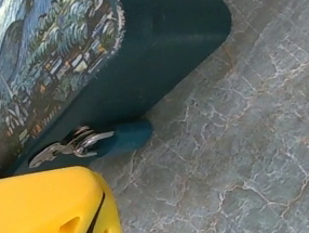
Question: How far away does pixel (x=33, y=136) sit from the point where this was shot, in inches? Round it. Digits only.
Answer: 7

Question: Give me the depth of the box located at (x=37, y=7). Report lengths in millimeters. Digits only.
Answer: 161

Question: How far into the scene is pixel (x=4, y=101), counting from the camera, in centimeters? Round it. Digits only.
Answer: 19

